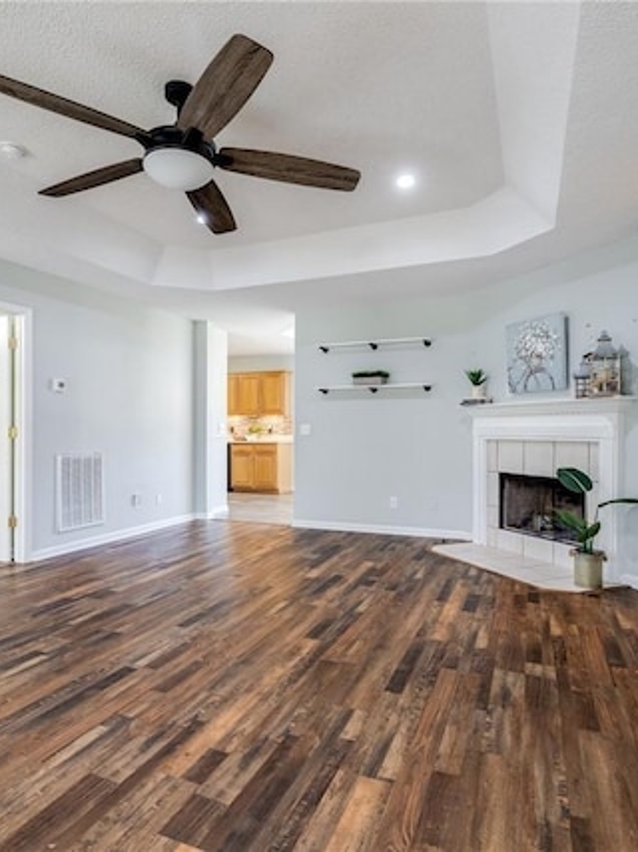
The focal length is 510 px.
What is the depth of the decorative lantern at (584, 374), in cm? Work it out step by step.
Edge pixels: (584, 353), (582, 398)
Actual size ≈ 33.9 cm
Size in the image = √((584 - 582)² + (398 - 353)²) = 45 px
Distance = focal length · actual size / size in the image = 510 · 33.9 / 45 = 384.2 cm
